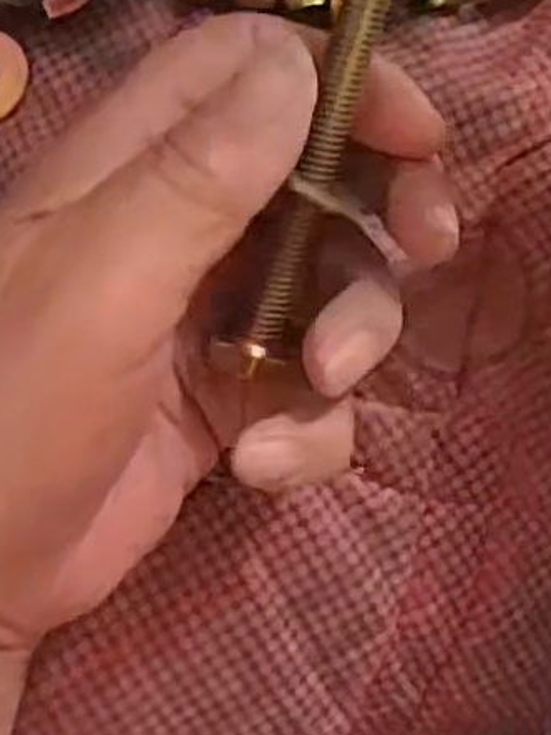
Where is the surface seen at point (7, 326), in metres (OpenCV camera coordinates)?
(-0.041, -0.007, 0.159)

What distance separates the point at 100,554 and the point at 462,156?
12.1 centimetres

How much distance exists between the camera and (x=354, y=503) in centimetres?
23.5

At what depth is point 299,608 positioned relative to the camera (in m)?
0.233

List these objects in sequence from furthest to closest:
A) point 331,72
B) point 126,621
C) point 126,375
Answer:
point 126,621 > point 331,72 > point 126,375

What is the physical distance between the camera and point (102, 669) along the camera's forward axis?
0.225m

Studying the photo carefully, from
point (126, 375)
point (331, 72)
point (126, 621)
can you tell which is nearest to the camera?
point (126, 375)

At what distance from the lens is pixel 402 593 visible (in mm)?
241

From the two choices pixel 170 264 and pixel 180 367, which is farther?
pixel 180 367

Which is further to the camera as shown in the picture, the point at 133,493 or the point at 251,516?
the point at 251,516

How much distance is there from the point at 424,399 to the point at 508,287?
0.107 feet

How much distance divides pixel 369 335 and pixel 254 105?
2.07 inches

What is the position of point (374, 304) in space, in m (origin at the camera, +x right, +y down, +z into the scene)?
(0.019, -0.012, 0.201)

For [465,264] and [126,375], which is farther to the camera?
[465,264]

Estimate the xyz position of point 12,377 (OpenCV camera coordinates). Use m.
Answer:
(-0.039, 0.001, 0.158)

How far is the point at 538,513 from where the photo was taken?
24.9 cm

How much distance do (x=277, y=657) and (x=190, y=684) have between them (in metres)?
0.019

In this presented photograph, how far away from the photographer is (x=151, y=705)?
0.229 meters

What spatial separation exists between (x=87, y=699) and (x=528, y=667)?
0.105 metres

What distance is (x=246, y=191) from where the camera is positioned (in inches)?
6.60

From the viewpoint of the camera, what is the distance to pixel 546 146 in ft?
0.797

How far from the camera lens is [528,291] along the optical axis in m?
0.240

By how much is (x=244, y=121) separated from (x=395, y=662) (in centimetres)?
13.8
